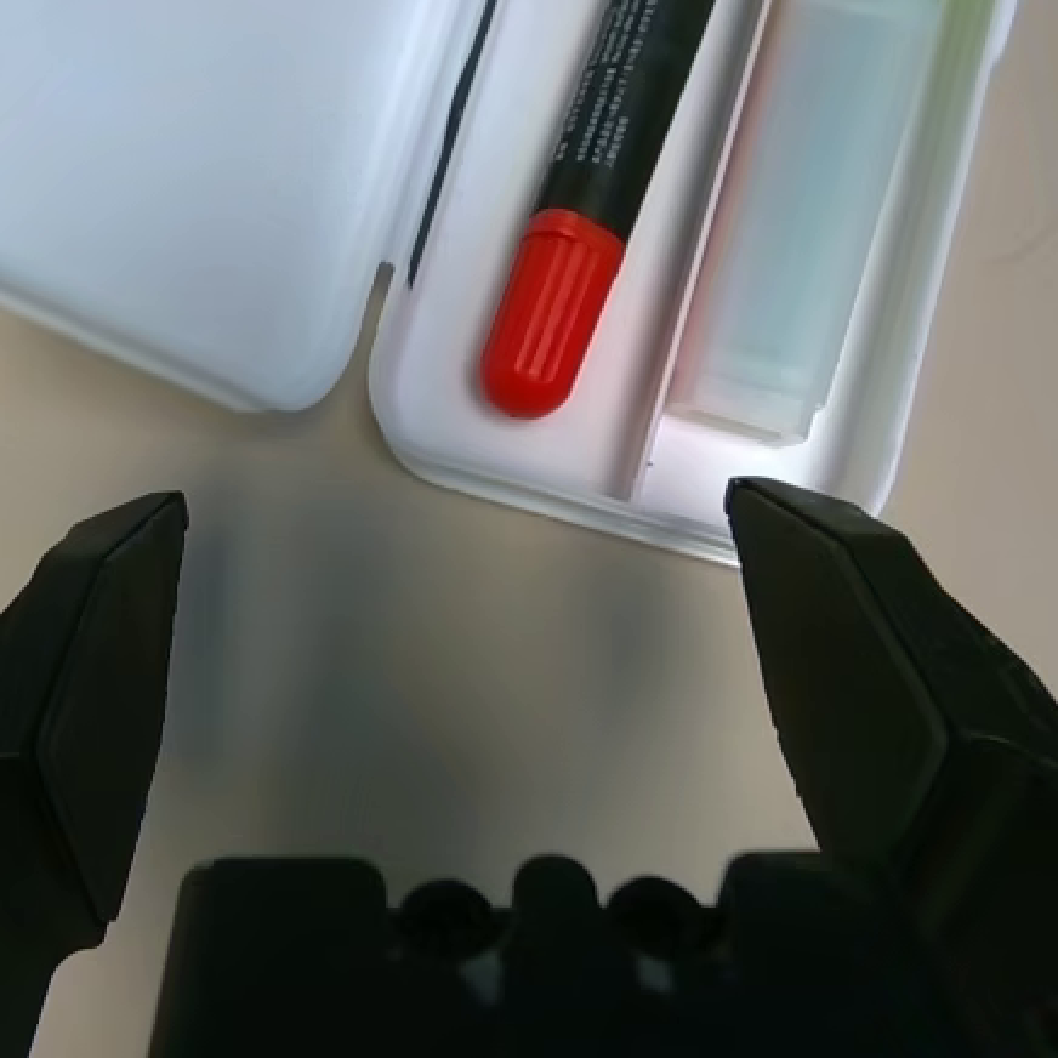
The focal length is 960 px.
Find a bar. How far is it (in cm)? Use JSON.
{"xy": [804, 285], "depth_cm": 16.2}
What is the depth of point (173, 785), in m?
0.165
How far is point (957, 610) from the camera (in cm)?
8.7
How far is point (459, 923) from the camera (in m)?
0.061
